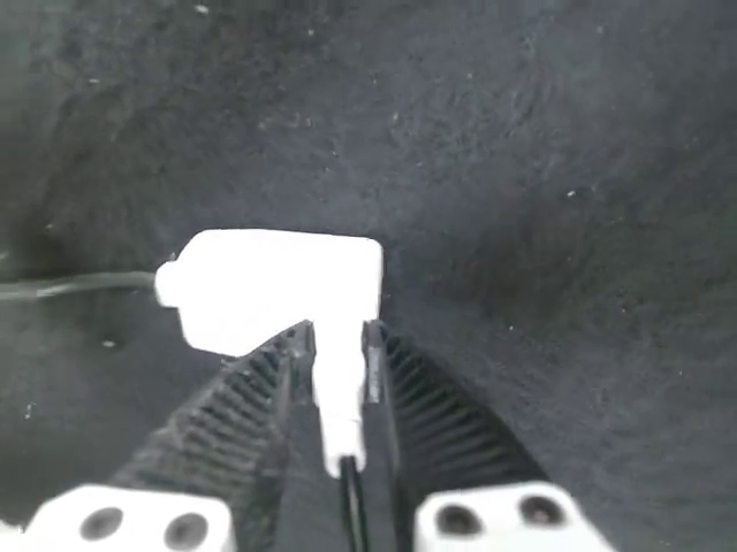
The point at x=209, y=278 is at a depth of 5.3 inches.
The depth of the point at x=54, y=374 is 6.5 inches.
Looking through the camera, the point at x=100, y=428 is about 6.9 inches away.
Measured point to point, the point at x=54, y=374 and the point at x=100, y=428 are 1.0 inches apart.
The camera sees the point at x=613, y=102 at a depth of 4.6 inches.
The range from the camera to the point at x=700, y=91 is 4.5 inches.
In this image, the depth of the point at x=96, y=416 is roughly 6.8 inches.
